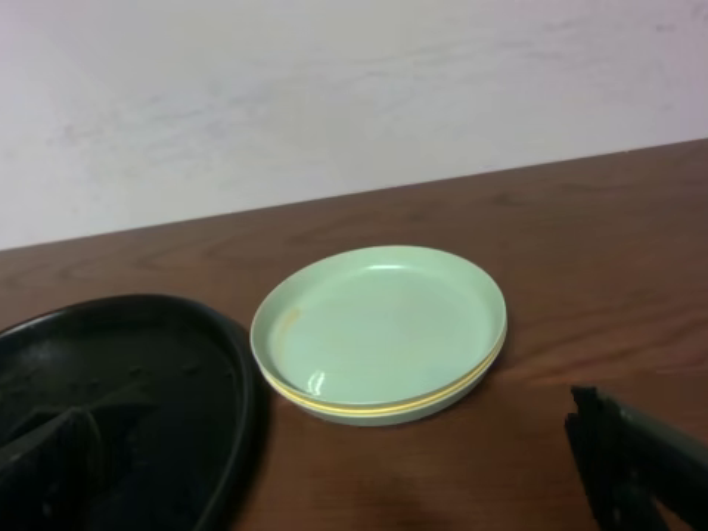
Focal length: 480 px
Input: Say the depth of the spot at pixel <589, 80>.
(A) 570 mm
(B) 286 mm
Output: (A)
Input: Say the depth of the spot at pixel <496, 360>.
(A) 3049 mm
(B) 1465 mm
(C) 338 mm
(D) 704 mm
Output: (C)
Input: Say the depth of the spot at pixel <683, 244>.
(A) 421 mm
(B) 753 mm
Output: (A)
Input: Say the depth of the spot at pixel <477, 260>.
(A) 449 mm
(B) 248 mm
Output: (A)
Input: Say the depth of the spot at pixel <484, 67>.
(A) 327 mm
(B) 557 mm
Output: (B)
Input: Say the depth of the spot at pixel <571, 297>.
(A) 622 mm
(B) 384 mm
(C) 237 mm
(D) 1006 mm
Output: (B)
